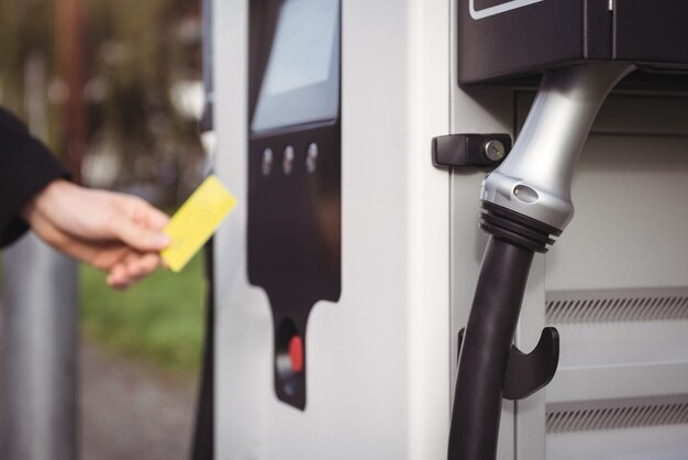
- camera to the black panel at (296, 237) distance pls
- Approximately 130.6 cm.
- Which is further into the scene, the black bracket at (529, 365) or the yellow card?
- The yellow card.
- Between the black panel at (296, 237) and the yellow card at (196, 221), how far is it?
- Approximately 9.7 cm.
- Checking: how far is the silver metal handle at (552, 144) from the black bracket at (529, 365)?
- Approximately 16.3 cm.
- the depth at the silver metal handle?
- Approximately 103.8 cm.
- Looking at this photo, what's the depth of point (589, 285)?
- Approximately 116.9 cm.
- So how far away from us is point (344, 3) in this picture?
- Approximately 122.0 cm.
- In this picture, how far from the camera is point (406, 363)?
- Approximately 114.6 cm.
